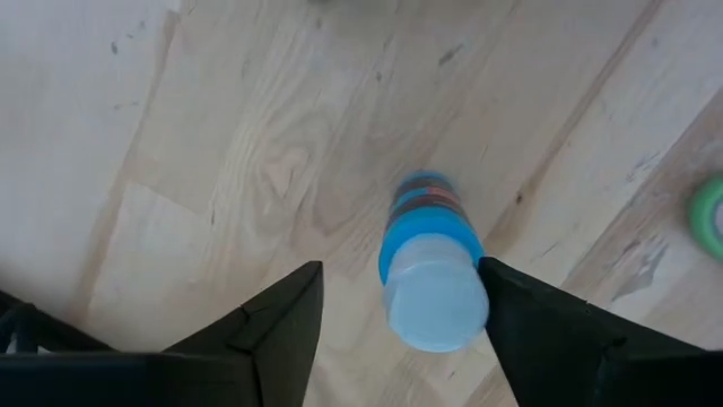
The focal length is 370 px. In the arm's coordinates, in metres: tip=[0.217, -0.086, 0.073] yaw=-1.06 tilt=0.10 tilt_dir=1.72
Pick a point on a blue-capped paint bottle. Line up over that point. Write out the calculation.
Blue-capped paint bottle: pixel (430, 265)
Going straight down, the gripper lands at: (398, 273)
Offset right in the image ≈ 0.008 m
Offset up in the image ≈ 0.007 m
Image right, in the arm's axes = (cos(yaw), sin(yaw)) = (cos(-1.06), sin(-1.06)) = (0.489, -0.872)
Image up, in the arm's axes = (-sin(yaw), cos(yaw)) = (0.872, 0.489)
Move = offset right × image right + offset up × image up = 0.008 × (0.489, -0.872) + 0.007 × (0.872, 0.489) = (0.010, -0.004) m
Goal = tip + move = (0.217, -0.086) + (0.010, -0.004) = (0.227, -0.090) m
Distance to move = √(0.010² + (-0.004)²) = 0.011 m
Lined up already (within 0.02 m)? 0.011 < 0.02, so yes
